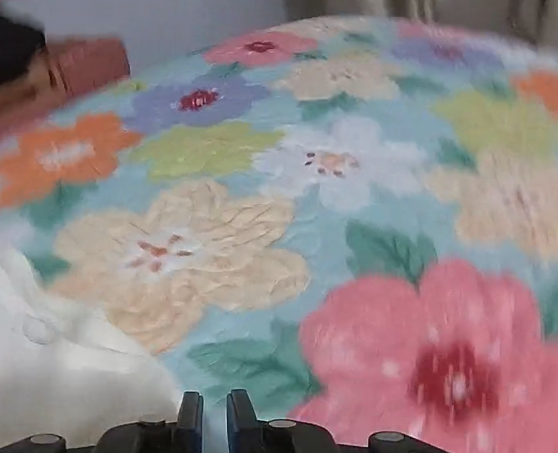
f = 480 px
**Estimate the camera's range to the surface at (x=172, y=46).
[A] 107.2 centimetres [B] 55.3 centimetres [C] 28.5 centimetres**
[A] 107.2 centimetres

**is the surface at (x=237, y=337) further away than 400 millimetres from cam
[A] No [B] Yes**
[A] No

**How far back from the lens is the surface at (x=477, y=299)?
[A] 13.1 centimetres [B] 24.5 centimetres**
[B] 24.5 centimetres

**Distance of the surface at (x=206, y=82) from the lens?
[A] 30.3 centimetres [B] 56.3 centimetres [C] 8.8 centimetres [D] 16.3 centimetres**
[B] 56.3 centimetres

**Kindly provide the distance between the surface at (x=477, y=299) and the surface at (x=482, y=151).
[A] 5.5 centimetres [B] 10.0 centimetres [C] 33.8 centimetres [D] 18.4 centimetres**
[D] 18.4 centimetres

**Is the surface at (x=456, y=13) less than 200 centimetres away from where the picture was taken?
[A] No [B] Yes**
[B] Yes

